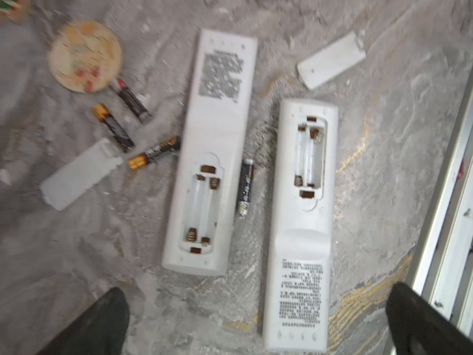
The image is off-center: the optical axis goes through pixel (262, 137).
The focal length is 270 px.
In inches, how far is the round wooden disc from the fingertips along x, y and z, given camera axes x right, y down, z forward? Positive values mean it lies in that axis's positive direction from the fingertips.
(-5.5, -4.8, 5.0)
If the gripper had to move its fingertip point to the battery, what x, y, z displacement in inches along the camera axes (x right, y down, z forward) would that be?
(-4.5, -2.6, 4.7)
